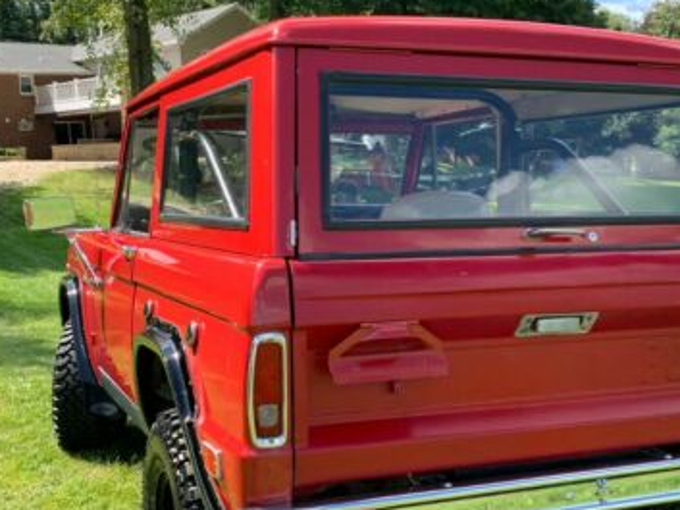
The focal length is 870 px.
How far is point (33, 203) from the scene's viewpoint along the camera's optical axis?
14.1 feet

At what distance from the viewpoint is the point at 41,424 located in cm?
543

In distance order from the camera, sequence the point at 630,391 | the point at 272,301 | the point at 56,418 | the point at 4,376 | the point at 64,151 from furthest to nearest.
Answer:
the point at 64,151
the point at 4,376
the point at 56,418
the point at 630,391
the point at 272,301

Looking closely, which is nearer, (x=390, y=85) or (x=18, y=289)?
(x=390, y=85)

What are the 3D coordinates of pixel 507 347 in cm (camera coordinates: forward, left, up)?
(258, -49, -27)

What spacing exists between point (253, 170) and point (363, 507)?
98 centimetres

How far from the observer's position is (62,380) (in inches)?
186

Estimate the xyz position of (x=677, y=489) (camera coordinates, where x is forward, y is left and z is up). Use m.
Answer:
(2.63, -1.01, -0.71)

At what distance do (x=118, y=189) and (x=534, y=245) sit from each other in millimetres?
2458

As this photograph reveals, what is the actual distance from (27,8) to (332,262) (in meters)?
64.8

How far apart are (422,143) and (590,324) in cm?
80

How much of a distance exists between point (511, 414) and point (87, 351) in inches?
107

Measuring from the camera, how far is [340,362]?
7.58 ft

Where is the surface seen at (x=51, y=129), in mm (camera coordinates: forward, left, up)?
(43952, 14606, 6325)

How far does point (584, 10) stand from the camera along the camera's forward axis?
2495 centimetres

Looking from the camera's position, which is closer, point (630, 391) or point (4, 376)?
point (630, 391)

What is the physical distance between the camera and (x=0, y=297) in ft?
32.1

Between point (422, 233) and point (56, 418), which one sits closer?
point (422, 233)

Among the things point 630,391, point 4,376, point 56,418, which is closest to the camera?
point 630,391

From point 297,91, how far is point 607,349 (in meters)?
1.24

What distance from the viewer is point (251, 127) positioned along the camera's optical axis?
2.54m

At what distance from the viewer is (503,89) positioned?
275cm

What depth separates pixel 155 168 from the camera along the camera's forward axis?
361 centimetres
